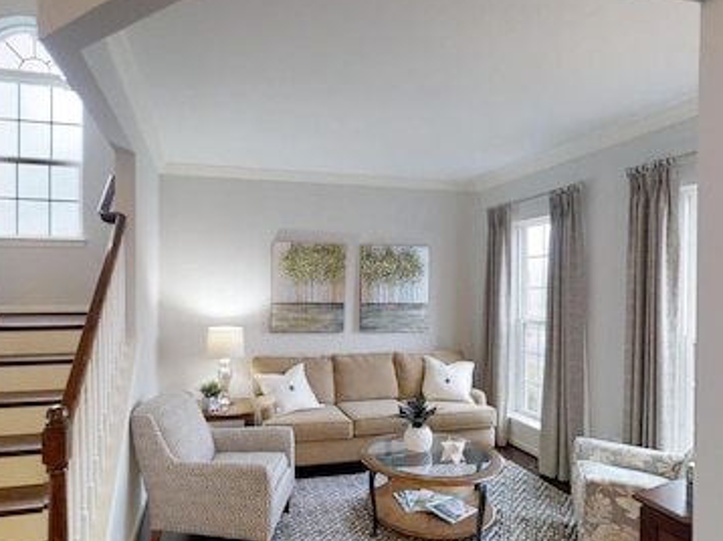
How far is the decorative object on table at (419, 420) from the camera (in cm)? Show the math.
Edge pixels: (420, 394), (420, 453)
Real span ≈ 39.0 cm
Span in the image = 453 − 394 = 59 px
Focal length ≈ 510 px
Distance = focal length × real span ÷ span in the image = 510 × 39.0 ÷ 59 = 337.1 cm
